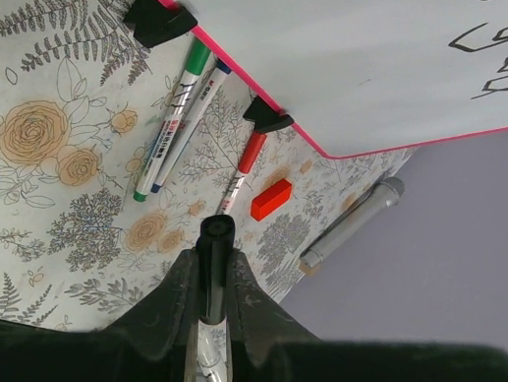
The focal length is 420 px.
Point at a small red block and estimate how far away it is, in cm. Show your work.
Location: (276, 195)
Opposite edges: (251, 214), (291, 185)
Size in pixels = sqrt((291 - 251)^2 + (214 - 185)^2) = 49 px
True size: about 5.5 cm
Depth = focal length * true size / size in pixels = 420 * 5.5 / 49 = 47.1 cm
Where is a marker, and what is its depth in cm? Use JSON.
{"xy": [221, 72], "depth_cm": 28.6}
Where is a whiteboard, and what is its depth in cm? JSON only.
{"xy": [415, 42], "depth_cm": 24.9}
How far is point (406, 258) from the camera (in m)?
0.77
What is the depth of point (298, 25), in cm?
22.6
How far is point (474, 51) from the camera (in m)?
0.26
